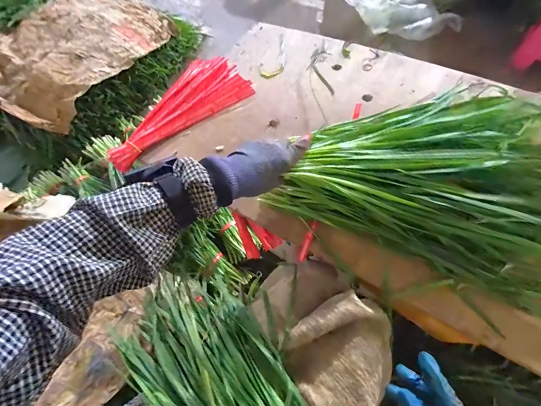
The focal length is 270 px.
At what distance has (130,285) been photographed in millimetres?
303

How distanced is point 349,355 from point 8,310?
0.361 metres

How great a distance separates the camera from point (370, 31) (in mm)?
1250

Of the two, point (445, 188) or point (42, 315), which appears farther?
point (445, 188)

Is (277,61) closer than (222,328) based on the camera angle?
No

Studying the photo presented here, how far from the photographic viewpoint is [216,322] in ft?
1.370

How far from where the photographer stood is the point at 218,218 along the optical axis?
31.58 inches

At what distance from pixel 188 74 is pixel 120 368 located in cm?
64.5

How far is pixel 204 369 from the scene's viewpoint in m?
0.375

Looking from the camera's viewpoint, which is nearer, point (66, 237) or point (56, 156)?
point (66, 237)

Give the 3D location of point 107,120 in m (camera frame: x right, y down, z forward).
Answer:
(-0.626, -0.318, 1.029)

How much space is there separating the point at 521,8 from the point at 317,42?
1118 millimetres

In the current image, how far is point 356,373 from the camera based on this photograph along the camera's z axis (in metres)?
0.347

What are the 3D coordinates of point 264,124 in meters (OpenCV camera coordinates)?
(-0.012, -0.165, 0.560)

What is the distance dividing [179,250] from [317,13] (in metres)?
1.339

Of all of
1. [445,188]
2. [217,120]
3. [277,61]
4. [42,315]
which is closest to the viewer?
[42,315]

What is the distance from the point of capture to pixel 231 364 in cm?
37.9

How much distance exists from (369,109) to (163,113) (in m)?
0.432

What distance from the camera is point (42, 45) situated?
1.011 metres

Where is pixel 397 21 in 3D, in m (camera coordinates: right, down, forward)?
(0.575, -0.821, 1.212)

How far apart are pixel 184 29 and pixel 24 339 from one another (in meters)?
1.395

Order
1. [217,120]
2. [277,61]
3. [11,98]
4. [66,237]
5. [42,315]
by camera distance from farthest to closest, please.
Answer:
[11,98]
[277,61]
[217,120]
[66,237]
[42,315]

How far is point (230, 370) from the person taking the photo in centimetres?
37.3
